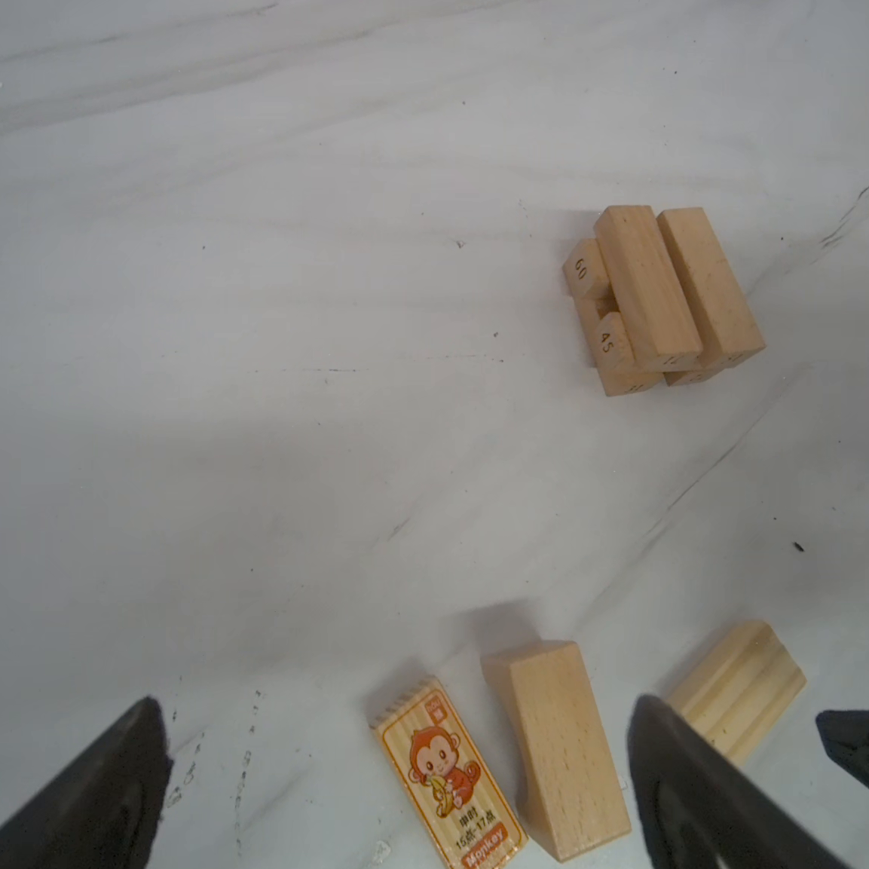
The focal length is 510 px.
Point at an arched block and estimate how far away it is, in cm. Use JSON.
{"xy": [558, 751], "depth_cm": 17.7}
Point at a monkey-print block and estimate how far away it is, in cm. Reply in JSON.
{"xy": [447, 787], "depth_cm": 17.9}
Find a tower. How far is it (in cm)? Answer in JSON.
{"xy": [661, 302], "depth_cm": 22.9}
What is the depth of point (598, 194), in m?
0.305
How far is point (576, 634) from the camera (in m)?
0.221
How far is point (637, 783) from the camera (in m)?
0.094
